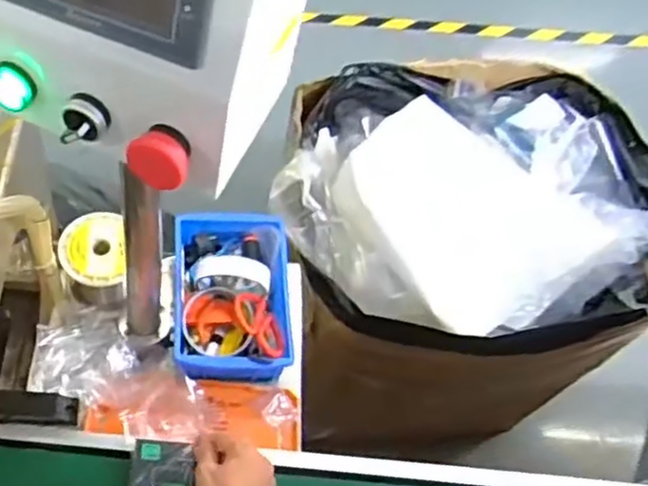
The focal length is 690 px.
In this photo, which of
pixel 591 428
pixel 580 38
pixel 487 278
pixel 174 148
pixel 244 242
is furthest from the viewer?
pixel 580 38

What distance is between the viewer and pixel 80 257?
29.10 inches

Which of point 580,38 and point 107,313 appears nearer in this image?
point 107,313

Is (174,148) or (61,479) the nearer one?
(174,148)

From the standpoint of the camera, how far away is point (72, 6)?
370 mm

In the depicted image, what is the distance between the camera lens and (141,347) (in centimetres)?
79.1

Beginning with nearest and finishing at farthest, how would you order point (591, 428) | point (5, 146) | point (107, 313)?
point (5, 146) → point (107, 313) → point (591, 428)

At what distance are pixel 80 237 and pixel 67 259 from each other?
0.032 metres

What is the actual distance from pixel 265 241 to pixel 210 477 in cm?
34.6

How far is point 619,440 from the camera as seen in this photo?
1540mm

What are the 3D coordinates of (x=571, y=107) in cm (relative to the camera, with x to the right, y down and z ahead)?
(38.7, -21.6, 133.2)

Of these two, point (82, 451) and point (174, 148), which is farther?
point (82, 451)

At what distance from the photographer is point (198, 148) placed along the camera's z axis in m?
0.415

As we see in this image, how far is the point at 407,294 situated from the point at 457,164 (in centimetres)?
24.4

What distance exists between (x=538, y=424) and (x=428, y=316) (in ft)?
2.430

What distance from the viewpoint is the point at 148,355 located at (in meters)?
0.790

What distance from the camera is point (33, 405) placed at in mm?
636

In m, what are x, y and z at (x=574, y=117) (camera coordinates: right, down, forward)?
(0.388, -0.199, 1.321)

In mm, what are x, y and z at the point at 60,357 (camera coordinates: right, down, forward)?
(-298, 128, 733)

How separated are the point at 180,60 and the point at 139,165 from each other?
0.070 m

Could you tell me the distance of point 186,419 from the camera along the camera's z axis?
753 millimetres

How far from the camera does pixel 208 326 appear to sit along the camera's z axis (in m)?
0.787

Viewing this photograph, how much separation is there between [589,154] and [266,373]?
0.764 metres
